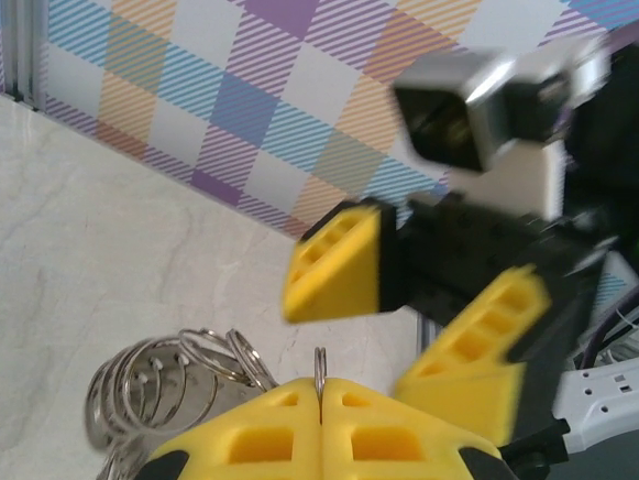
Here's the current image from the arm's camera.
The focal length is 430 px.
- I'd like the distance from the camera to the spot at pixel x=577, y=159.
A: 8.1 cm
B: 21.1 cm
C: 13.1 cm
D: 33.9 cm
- B
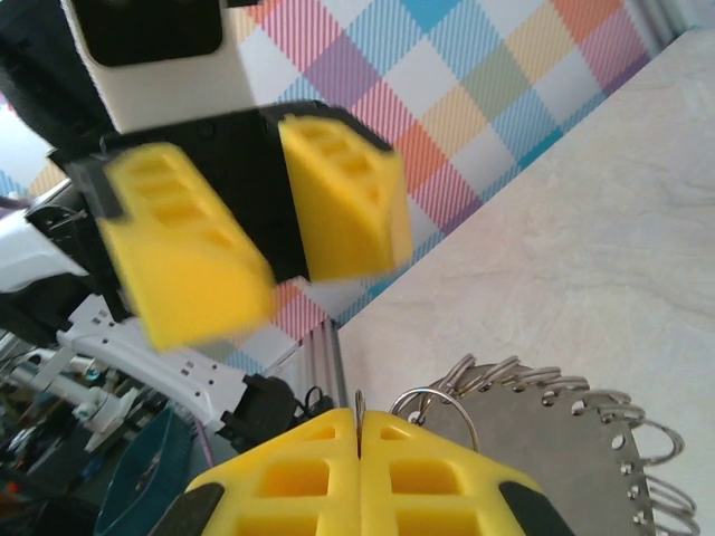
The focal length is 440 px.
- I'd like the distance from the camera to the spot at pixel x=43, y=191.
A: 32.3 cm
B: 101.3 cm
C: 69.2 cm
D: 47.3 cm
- C
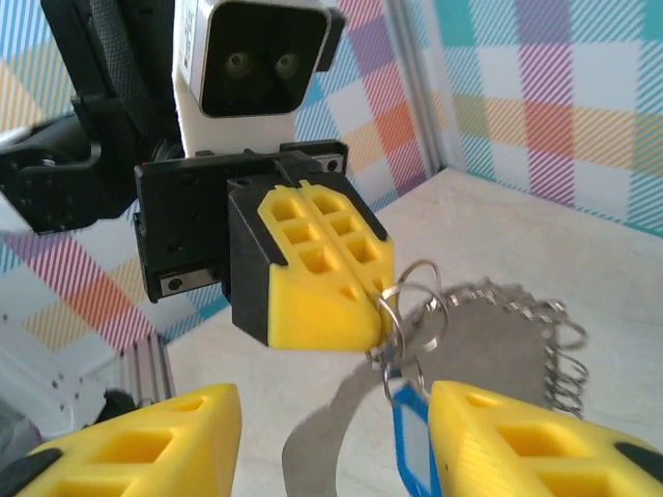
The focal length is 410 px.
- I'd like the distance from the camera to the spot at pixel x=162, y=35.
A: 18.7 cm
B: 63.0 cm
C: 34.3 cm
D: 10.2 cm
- A
